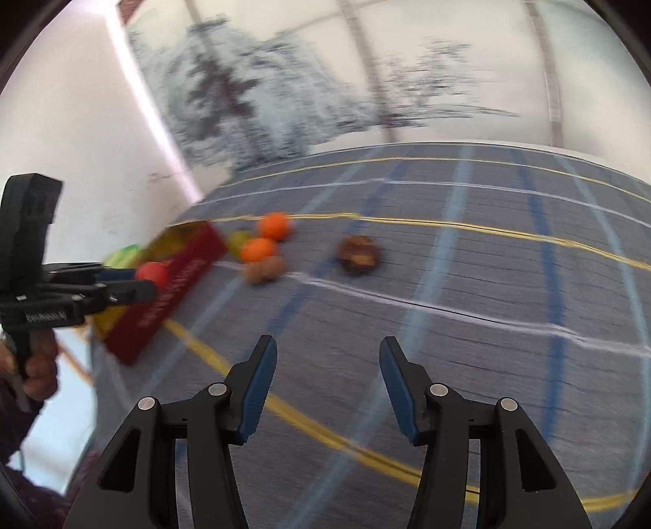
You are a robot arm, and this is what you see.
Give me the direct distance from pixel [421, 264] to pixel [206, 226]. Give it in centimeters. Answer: 28.0
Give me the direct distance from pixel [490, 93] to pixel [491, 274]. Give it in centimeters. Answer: 58.4
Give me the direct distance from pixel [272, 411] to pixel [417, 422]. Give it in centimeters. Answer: 11.2
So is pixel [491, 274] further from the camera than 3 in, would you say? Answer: yes
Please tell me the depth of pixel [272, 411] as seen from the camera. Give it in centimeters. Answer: 14.6
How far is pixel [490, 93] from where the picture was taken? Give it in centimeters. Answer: 40.1
